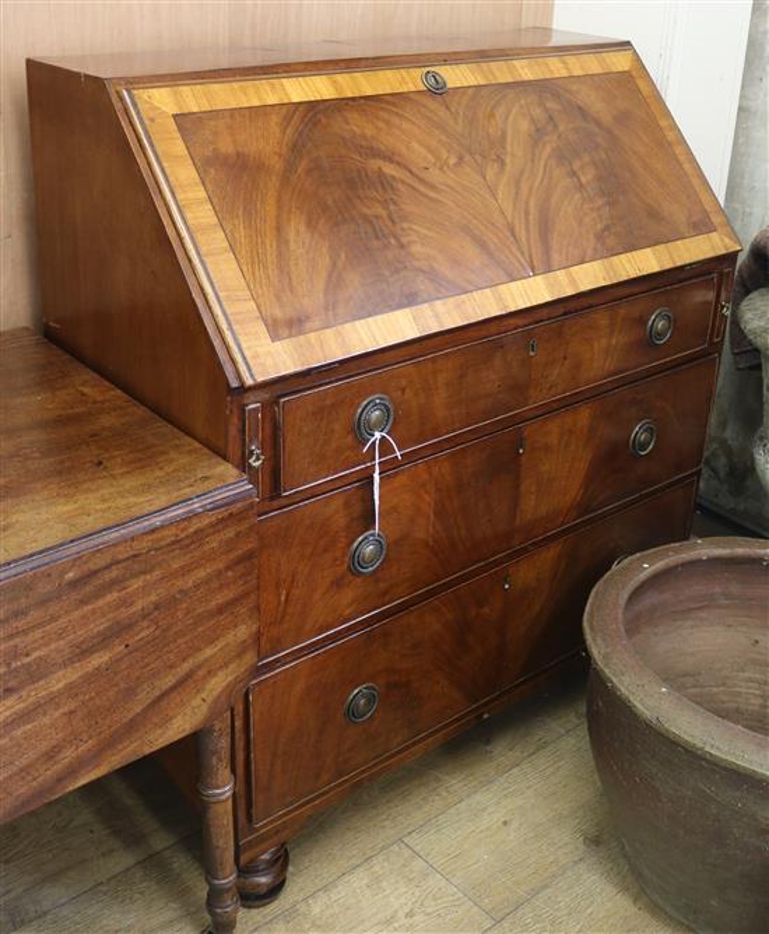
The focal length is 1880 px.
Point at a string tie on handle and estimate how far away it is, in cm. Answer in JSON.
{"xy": [376, 470], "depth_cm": 282.9}
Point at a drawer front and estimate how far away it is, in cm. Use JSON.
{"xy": [473, 505], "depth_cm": 304.4}
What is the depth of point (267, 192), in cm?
271.3
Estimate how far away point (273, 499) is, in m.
2.723
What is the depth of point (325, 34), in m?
3.324
